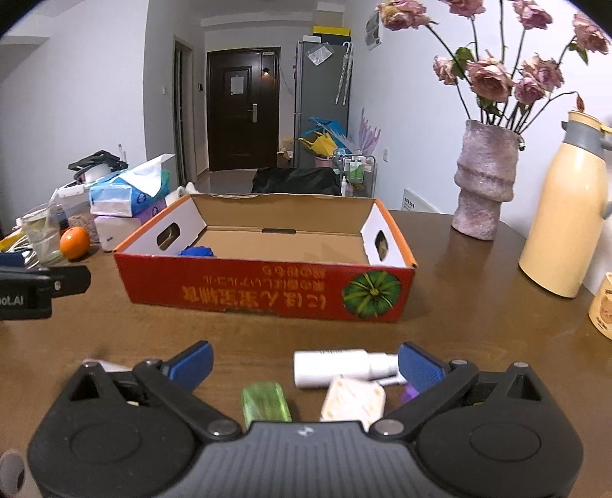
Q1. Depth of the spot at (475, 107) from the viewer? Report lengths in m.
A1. about 0.77 m

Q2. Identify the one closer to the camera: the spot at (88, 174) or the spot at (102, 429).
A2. the spot at (102, 429)

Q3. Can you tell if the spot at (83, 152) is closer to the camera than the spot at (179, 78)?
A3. yes

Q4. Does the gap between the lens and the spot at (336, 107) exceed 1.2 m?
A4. yes

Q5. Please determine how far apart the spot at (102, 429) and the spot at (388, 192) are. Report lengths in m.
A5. about 1.87 m

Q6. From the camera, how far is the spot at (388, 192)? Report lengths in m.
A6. about 1.74 m

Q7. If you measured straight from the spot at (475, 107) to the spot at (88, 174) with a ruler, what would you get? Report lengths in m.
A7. about 1.17 m

